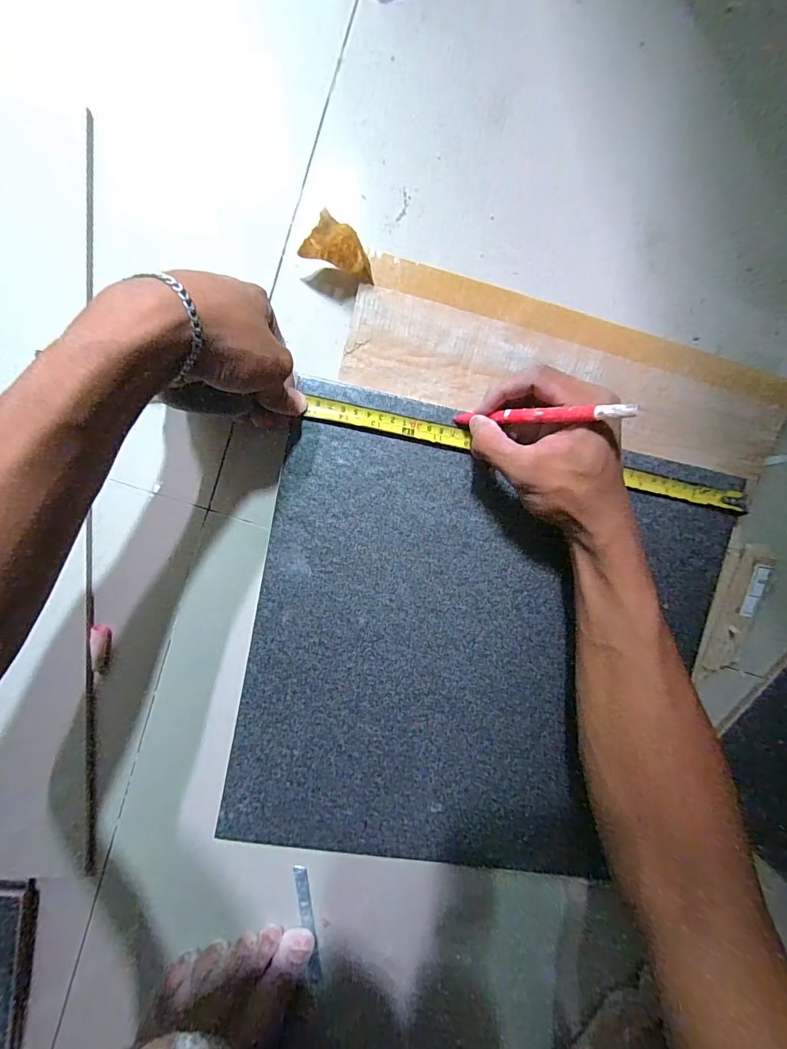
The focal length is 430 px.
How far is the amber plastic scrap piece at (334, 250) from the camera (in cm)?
31.5
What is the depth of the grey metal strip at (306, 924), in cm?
40.2
